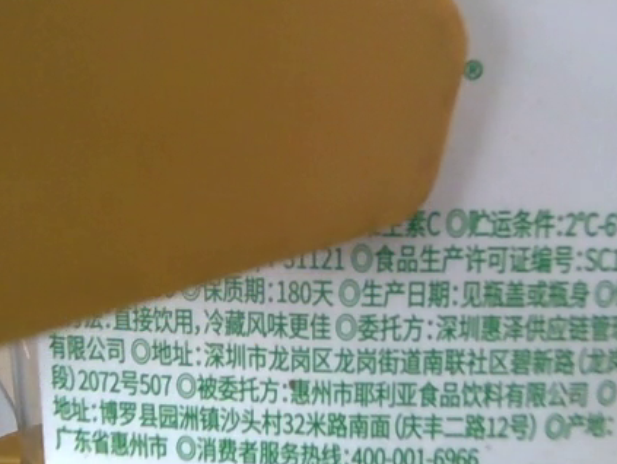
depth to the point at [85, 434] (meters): 0.050
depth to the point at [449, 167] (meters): 0.046
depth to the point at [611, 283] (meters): 0.045
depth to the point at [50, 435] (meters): 0.051
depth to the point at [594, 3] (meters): 0.043
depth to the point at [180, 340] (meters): 0.049
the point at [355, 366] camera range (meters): 0.048
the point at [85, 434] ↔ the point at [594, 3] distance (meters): 0.055
